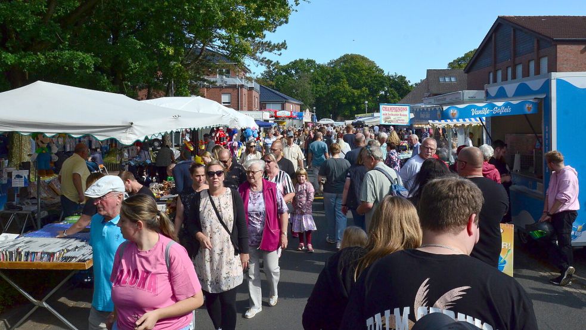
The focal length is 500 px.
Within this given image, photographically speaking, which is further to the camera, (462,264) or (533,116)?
(533,116)

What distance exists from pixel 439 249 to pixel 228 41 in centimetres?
1962

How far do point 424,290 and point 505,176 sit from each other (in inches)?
281

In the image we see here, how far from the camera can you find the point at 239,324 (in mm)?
5273

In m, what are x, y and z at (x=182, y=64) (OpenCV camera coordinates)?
(-4.71, -4.26, 21.17)

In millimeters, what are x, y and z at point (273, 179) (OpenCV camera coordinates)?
(-274, 206, 7156)

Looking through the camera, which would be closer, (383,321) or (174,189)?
(383,321)

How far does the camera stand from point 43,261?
4.74 metres

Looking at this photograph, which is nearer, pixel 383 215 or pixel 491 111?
pixel 383 215

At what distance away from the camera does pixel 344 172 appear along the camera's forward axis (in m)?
8.40

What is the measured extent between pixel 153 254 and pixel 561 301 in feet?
16.9

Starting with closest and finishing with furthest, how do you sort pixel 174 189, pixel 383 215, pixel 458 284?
pixel 458 284 < pixel 383 215 < pixel 174 189

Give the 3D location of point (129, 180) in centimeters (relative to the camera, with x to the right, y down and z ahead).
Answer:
(-189, 18, 573)

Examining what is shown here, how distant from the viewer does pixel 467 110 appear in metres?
7.81

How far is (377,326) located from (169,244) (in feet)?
5.45

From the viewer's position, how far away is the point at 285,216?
5.52 metres

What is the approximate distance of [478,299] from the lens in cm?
165

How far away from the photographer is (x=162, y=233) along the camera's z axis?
3.31m

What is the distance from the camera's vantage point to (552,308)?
575 centimetres

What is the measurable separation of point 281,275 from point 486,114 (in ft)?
13.1

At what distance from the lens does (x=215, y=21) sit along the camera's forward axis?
55.4ft

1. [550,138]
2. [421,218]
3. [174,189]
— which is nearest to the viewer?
[421,218]

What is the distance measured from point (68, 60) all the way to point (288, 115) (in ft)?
80.1
